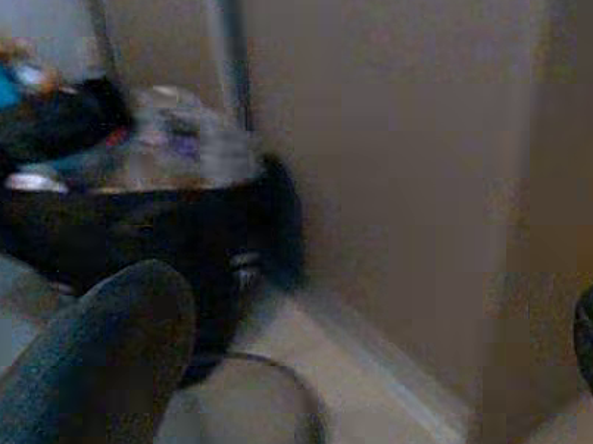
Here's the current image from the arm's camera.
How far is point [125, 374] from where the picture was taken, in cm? roughly 7.7 centimeters
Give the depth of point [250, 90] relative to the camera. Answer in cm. roughly 103.0 centimeters
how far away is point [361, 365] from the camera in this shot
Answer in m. roughly 1.024 meters
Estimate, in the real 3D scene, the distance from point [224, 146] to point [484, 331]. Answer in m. roughly 0.512 meters
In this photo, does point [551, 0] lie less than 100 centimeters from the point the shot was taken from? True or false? true
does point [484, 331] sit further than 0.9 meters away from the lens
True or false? false
